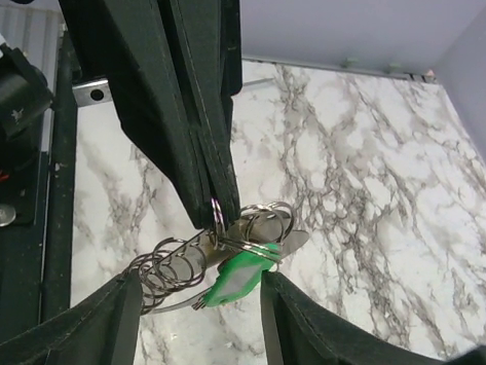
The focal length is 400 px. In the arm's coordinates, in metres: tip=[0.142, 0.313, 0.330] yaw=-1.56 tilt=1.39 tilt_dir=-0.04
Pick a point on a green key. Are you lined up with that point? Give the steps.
Green key: pixel (238, 272)
Going straight down, the gripper lands at: (198, 281)
Error right in the image ≈ 0.014 m
Error up in the image ≈ 0.003 m
Image right, in the arm's axes = (cos(yaw), sin(yaw)) = (cos(-1.56), sin(-1.56)) = (0.011, -1.000)
Image up, in the arm's axes = (-sin(yaw), cos(yaw)) = (1.000, 0.011)
Move = error right · image right + error up · image up = 0.014 · (0.011, -1.000) + 0.003 · (1.000, 0.011) = (0.003, -0.014) m
Goal = tip + move = (0.142, 0.313) + (0.003, -0.014) = (0.145, 0.299) m
Length of the move = √(0.003² + (-0.014)²) = 0.014 m
Lined up (within 0.02 m)? 0.014 < 0.02, so yes
